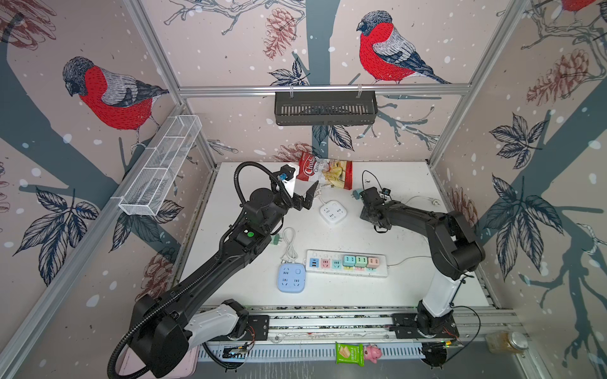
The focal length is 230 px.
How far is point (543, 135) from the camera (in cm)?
63.5
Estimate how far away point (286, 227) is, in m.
0.978
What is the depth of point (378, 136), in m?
1.165
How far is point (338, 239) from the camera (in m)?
0.959
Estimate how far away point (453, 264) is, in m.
0.490
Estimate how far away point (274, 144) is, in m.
1.193
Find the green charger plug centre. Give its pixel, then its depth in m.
(361, 261), 0.820 m
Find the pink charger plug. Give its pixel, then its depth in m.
(373, 262), 0.818 m
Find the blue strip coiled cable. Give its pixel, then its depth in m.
(291, 254), 0.903 m
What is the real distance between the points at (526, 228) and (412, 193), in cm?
44.4
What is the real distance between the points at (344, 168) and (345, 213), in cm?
26.2
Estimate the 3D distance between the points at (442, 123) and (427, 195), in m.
0.349
